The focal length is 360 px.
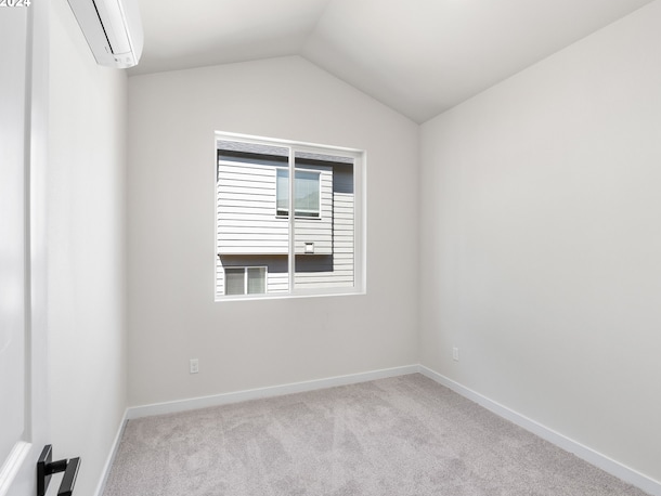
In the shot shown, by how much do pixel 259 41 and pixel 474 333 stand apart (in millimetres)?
2878

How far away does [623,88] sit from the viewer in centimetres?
203

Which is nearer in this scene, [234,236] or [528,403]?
[528,403]

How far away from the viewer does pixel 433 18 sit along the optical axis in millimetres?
2392

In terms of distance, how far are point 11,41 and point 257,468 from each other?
2216 millimetres

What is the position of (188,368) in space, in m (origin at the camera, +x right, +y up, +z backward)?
(-1.12, -0.95, -2.85)

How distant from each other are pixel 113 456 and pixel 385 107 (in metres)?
3.50

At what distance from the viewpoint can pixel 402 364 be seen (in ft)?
12.0

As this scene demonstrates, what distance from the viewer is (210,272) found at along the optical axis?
9.58ft

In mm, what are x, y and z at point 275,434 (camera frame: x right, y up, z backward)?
(-373, -1272, -2461)

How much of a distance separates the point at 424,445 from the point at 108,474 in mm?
1868

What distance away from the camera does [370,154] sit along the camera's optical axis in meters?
3.53

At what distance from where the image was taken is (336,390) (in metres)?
3.24

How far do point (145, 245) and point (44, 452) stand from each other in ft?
7.36

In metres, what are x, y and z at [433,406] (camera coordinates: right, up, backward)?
(0.83, -1.27, -2.91)

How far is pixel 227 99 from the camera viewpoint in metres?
2.99

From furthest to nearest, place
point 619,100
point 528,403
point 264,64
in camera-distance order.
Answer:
point 264,64 > point 528,403 > point 619,100

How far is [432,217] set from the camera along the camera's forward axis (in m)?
3.56

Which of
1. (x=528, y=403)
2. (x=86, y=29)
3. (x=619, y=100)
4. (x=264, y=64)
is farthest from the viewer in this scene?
(x=264, y=64)

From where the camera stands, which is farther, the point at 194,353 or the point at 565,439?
the point at 194,353

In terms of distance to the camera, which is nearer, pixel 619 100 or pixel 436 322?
pixel 619 100

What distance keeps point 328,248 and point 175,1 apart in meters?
2.23

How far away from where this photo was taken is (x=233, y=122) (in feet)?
9.87
